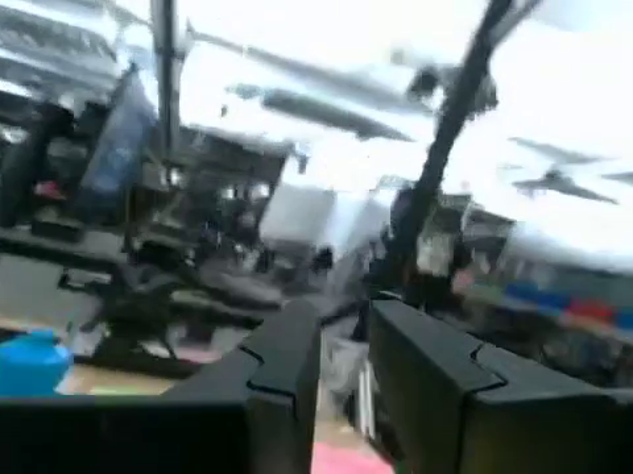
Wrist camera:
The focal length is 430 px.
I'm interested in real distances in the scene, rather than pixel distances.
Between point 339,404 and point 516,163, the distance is 2.72 m.
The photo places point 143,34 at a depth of 2.62 m.
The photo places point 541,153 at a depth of 3.01 m.
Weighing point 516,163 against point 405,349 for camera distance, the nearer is point 405,349.
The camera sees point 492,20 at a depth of 0.71 m.
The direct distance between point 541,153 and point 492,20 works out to 2.63 m.
